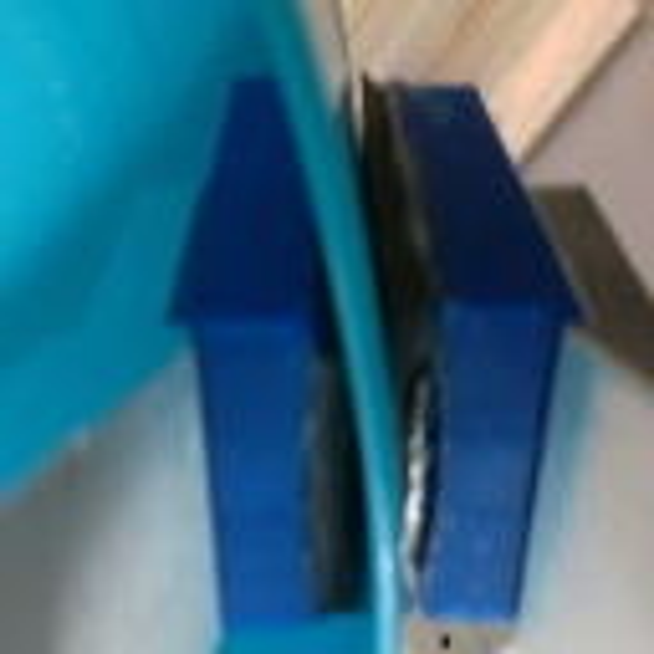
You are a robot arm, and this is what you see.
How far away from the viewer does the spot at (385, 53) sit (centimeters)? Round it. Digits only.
66
